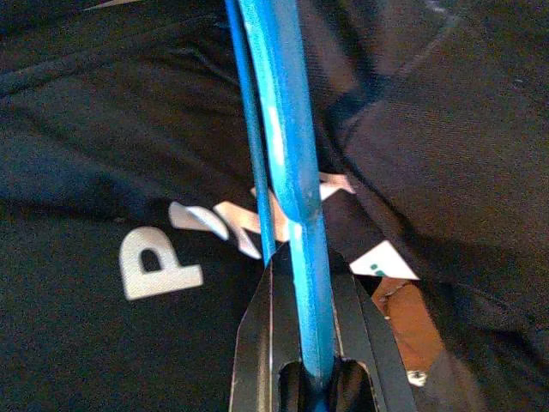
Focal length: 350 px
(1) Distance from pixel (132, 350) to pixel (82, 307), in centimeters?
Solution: 2.0 centimeters
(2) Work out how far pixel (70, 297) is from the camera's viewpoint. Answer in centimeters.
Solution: 10.7 centimeters
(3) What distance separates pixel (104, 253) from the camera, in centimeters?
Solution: 11.6 centimeters
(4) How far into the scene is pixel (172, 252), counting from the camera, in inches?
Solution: 5.0 inches
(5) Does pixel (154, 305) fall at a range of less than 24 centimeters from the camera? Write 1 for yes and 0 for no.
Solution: 1
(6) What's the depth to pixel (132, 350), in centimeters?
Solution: 10.6 centimeters
